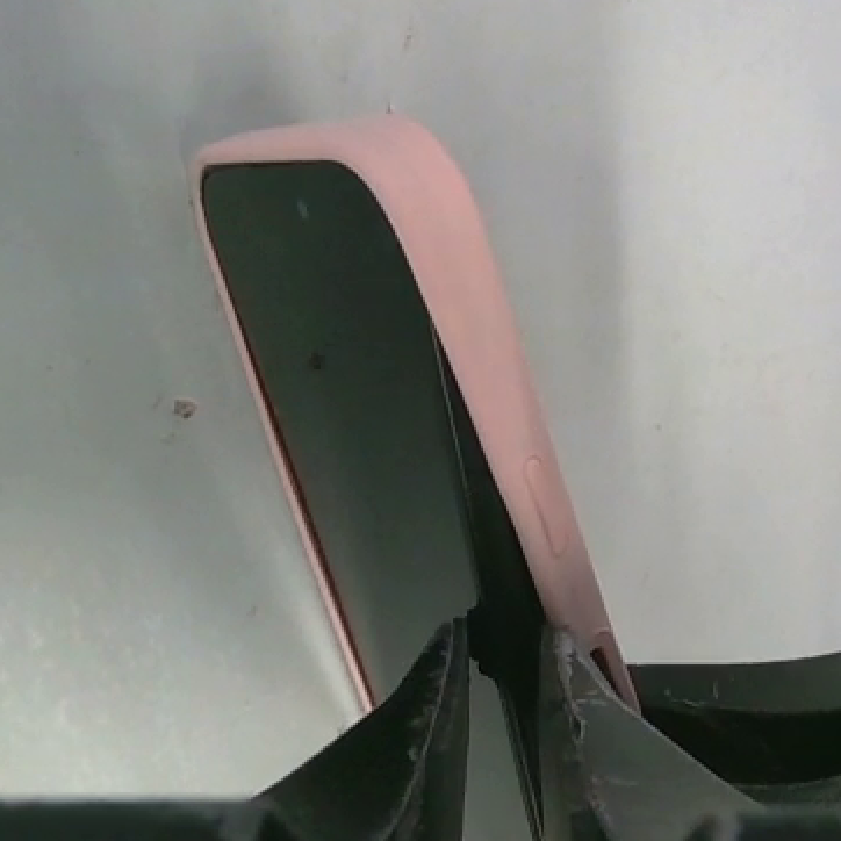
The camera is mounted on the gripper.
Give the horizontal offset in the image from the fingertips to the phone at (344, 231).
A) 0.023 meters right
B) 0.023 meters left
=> B
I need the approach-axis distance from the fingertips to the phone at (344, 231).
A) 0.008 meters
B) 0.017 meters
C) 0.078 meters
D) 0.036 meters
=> D
